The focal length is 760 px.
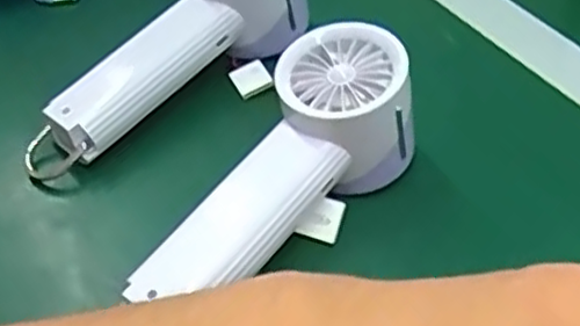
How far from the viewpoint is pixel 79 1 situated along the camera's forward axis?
19.98 inches

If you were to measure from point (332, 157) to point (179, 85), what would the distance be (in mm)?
117

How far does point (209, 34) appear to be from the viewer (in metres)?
0.42

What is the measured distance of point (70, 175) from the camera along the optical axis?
1.309ft

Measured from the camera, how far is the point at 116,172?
16.13 inches

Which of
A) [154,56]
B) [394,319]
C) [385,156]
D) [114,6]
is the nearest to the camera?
[394,319]

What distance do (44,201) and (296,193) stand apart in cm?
14.1

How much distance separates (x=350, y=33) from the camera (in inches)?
14.59

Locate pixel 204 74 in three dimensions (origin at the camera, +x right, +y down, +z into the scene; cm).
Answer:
(-4.8, -5.0, 43.2)

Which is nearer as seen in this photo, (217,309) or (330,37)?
(217,309)

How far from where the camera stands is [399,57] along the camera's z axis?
355 mm

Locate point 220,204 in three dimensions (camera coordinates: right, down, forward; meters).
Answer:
(-0.032, 0.019, 0.350)

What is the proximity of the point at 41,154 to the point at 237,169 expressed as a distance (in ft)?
0.40

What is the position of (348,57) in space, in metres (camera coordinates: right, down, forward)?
(0.028, -0.051, 0.368)

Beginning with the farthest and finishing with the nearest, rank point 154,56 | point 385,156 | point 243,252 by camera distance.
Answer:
1. point 154,56
2. point 385,156
3. point 243,252

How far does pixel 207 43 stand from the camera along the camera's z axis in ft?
1.39

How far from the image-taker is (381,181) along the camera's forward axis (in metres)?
0.38

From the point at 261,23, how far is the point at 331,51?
7.5cm

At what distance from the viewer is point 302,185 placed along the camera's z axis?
0.34m

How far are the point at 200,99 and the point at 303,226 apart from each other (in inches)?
4.49

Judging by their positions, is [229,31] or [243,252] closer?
[243,252]

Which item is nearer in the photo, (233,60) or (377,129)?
(377,129)

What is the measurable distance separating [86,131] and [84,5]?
0.521 ft
